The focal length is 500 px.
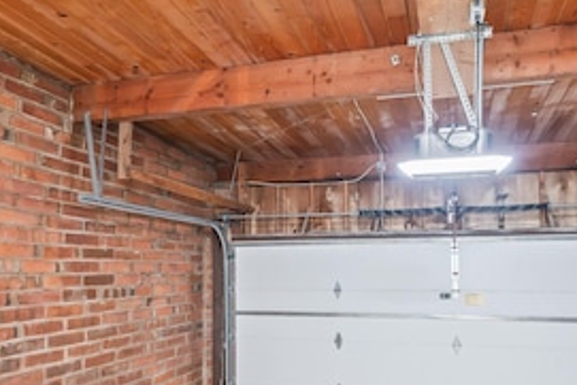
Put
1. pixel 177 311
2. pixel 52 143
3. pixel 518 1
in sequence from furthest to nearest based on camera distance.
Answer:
pixel 177 311, pixel 52 143, pixel 518 1

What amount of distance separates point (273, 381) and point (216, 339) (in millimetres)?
657

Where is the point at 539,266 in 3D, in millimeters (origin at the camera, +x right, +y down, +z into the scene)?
(1980, 612, 3816)

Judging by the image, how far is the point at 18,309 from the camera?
253 centimetres

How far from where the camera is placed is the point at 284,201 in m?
4.68

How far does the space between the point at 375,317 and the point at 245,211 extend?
1.50 meters

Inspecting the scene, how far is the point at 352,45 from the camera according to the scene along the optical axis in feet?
8.15

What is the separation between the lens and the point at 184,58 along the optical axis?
2.67 meters

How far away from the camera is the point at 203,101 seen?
2788mm

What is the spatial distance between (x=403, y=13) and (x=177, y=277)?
281cm

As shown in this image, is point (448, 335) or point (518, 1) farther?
point (448, 335)

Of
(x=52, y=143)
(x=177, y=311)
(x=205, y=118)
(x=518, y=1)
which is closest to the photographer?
(x=518, y=1)

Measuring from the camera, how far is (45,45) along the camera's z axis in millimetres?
2560

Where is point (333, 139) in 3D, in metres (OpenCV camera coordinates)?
(0.36, -0.37, 3.96)

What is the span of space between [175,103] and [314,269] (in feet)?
6.89

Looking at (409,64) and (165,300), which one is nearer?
(409,64)

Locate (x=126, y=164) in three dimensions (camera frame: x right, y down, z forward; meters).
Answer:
(-0.98, -0.13, 3.17)

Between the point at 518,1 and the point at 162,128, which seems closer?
the point at 518,1

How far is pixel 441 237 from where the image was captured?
410 cm

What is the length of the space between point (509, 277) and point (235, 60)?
2.71 meters

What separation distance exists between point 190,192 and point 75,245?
95 centimetres

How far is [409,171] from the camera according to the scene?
2.40 m

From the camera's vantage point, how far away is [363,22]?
89.4 inches
